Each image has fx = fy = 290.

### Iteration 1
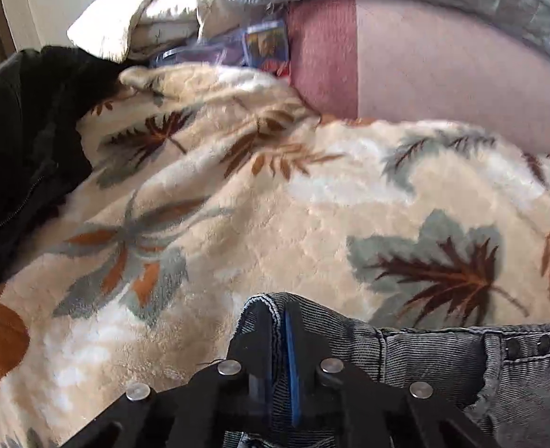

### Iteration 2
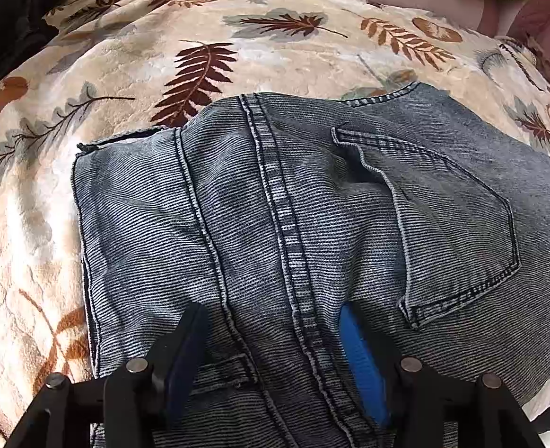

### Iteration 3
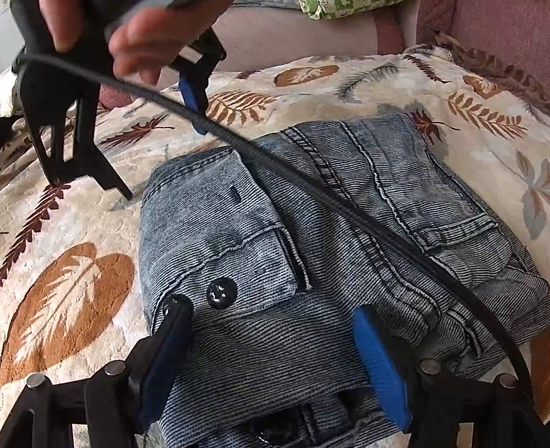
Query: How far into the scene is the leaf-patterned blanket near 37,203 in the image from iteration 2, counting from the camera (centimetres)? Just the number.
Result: 14.6
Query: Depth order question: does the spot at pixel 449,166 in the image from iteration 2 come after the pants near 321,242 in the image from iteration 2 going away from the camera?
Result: Yes.
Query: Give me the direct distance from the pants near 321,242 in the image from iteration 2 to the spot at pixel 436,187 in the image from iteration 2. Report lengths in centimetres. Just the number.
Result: 8.4
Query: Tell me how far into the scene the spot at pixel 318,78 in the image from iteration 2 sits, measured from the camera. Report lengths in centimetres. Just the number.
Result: 24.3
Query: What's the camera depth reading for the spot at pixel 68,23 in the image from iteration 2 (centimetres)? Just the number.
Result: 30.9
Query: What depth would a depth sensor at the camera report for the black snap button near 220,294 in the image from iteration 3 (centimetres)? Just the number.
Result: 11.8
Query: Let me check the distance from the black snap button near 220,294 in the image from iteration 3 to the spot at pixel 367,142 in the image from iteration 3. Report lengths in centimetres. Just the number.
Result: 13.7
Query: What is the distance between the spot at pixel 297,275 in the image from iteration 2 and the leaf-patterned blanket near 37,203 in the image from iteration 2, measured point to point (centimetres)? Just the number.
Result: 17.5
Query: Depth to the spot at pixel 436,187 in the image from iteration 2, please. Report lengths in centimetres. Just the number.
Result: 14.6
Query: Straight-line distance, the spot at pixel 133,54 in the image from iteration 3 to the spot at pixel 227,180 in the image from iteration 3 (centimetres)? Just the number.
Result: 8.4
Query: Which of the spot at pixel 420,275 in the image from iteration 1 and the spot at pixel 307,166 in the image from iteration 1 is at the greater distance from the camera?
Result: spot at pixel 307,166 in the image from iteration 1
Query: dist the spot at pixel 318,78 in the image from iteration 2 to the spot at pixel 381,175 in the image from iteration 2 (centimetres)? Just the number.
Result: 15.1
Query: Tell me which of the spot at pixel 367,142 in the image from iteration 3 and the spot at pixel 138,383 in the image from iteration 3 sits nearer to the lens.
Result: spot at pixel 138,383 in the image from iteration 3
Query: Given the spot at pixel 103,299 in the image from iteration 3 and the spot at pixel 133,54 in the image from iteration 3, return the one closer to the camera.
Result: spot at pixel 133,54 in the image from iteration 3
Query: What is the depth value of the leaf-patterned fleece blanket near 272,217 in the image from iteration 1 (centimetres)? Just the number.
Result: 23.2
